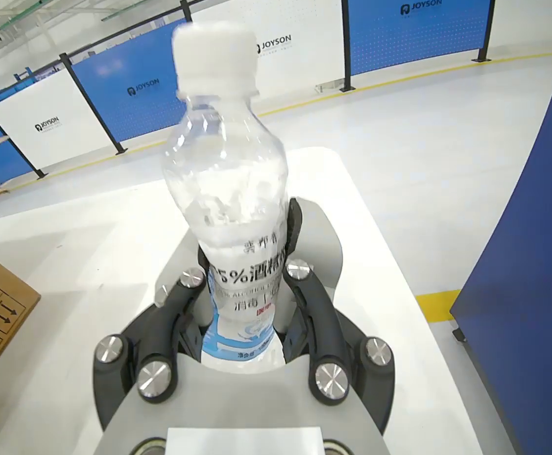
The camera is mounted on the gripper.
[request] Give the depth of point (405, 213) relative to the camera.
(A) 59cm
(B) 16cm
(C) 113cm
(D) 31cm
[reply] C
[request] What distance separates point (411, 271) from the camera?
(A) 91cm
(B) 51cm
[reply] A
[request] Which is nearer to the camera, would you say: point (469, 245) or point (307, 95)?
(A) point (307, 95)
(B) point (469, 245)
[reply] B
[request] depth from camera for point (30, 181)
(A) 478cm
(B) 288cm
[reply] B
